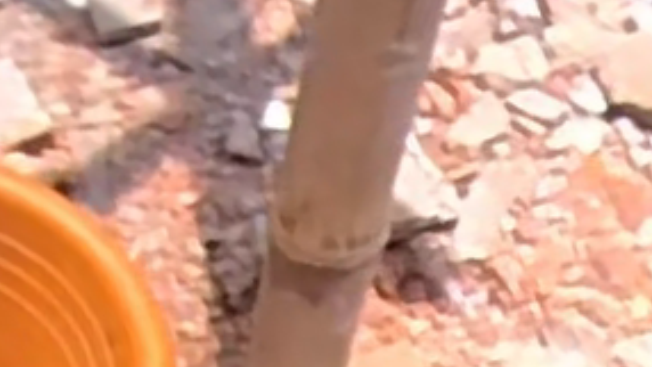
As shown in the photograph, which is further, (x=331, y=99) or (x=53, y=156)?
(x=53, y=156)

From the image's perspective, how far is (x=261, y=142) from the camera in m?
1.074

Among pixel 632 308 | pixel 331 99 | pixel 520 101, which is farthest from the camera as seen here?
pixel 520 101

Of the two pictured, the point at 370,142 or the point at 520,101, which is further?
the point at 520,101

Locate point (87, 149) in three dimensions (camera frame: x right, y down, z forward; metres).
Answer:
(-0.177, -0.025, 1.058)

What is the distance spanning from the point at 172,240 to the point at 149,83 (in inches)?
5.80

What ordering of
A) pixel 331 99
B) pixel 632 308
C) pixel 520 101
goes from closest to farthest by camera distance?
pixel 331 99 < pixel 632 308 < pixel 520 101

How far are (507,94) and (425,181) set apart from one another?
0.390 ft

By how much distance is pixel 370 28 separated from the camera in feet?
2.119

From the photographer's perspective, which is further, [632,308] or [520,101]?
[520,101]

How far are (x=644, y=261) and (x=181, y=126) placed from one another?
0.350 m

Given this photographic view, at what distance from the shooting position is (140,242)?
100.3 centimetres

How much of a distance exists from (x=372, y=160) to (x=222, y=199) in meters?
0.356

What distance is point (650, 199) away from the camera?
3.573ft

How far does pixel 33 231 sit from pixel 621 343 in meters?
0.424

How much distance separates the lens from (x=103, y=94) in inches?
42.60

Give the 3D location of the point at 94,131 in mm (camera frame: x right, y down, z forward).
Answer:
(-173, -39, 1067)

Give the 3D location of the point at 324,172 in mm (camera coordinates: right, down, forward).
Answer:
(-1, -6, 699)

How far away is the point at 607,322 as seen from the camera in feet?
3.279

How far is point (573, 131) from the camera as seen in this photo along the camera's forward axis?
3.701 ft

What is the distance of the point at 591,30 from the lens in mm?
1197

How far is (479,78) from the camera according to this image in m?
1.145

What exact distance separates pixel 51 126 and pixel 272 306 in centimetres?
32.6
